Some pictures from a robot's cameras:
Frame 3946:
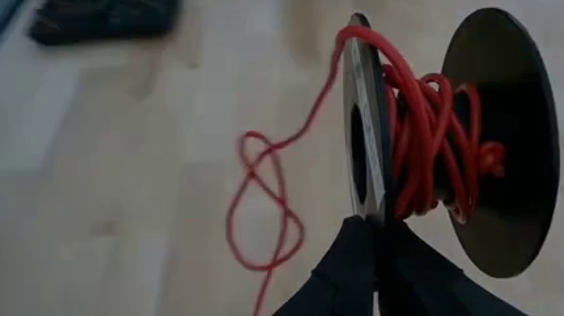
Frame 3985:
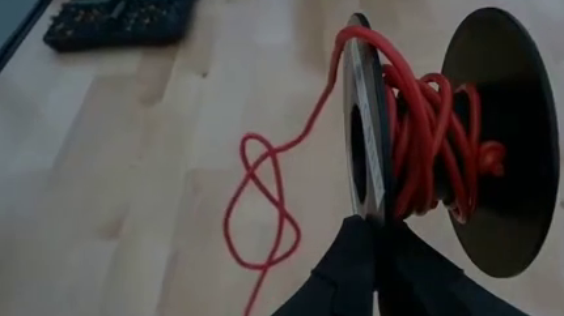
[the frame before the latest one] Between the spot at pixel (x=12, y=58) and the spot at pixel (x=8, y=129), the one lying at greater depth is the spot at pixel (x=12, y=58).
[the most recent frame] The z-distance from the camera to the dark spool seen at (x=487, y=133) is ten centimetres.
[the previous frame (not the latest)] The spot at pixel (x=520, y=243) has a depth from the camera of nine centimetres.
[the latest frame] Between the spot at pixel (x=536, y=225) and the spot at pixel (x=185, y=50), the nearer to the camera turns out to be the spot at pixel (x=536, y=225).
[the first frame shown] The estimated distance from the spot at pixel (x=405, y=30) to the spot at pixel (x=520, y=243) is forty-two centimetres.
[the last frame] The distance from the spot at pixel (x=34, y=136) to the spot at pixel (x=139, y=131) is ten centimetres.
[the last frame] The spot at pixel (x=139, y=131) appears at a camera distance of forty-three centimetres.
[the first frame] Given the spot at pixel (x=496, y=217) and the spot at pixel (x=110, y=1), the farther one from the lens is the spot at pixel (x=110, y=1).
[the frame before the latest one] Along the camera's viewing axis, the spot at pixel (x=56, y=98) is forty-six centimetres out.
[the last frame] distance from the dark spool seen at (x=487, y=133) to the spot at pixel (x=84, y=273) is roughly thirty-two centimetres
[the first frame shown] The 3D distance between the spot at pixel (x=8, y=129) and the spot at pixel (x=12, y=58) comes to twelve centimetres.
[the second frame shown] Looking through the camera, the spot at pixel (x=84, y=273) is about thirty-three centimetres away.
